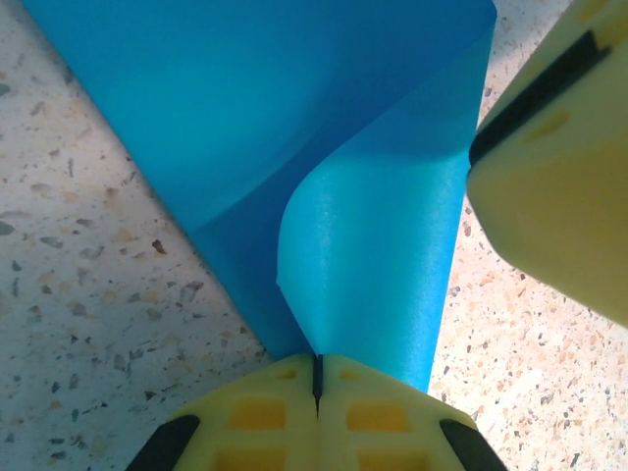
<question>I'd like the distance from the camera to the surface at column 377, row 131. In centimetres, please. Round it. Format: JSON</question>
<answer>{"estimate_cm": 10}</answer>
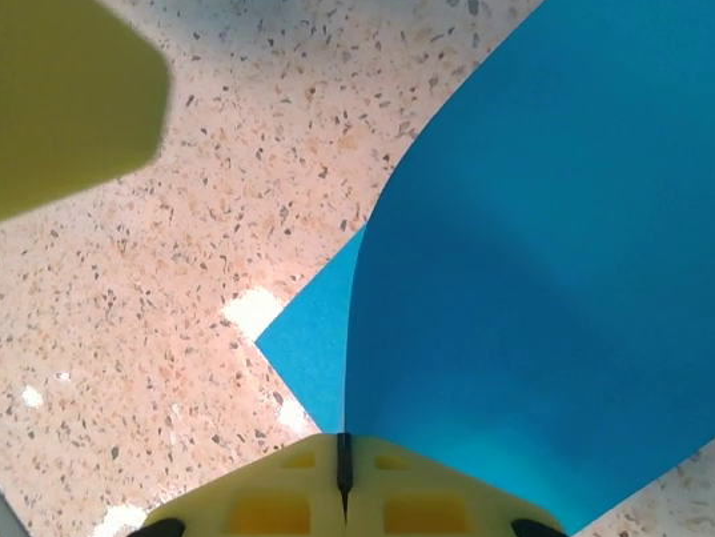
<question>I'd like the distance from the camera to the surface at column 673, row 109. In centimetres, please. Round it. Format: JSON</question>
<answer>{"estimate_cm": 12}</answer>
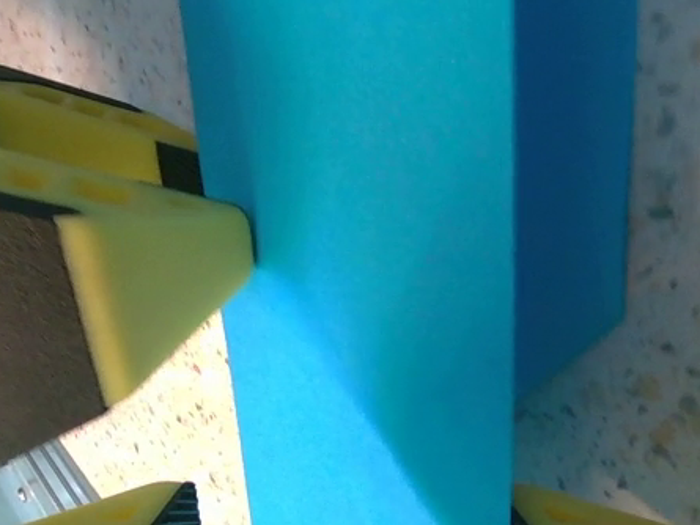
<question>I'd like the distance from the camera to the surface at column 565, row 211. In centimetres, please. Round it. Format: JSON</question>
<answer>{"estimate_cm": 8}</answer>
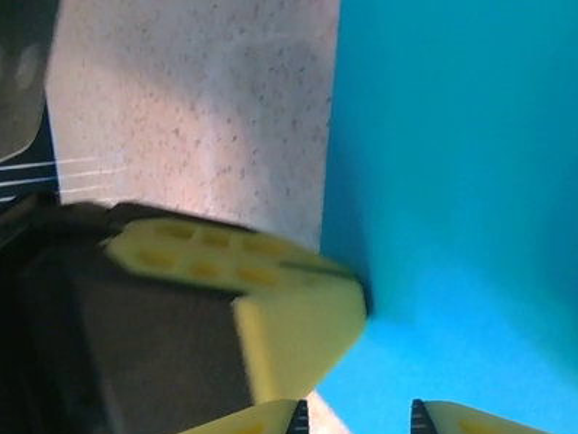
<question>I'd like the distance from the camera to the surface at column 67, row 72. In centimetres, please. Round it. Format: JSON</question>
<answer>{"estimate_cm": 50}</answer>
